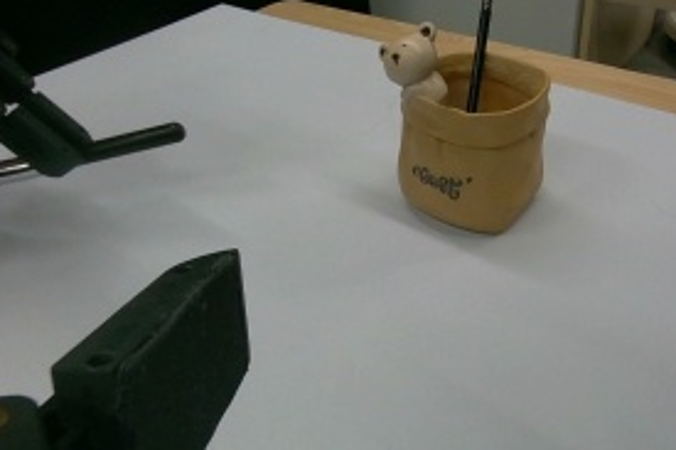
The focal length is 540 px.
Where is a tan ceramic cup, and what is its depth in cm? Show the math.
Pixel: (468, 153)
Edge pixels: (401, 134), (542, 149)
Size in pixels = sqrt((542 - 401)**2 + (149 - 134)**2) = 142 px
Actual size ~ 7.6 cm
Distance from the camera = focal length * actual size / size in pixels = 540 * 7.6 / 142 = 28.9 cm
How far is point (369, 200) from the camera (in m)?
0.335
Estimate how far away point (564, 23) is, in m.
1.463
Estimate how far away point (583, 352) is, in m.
0.238
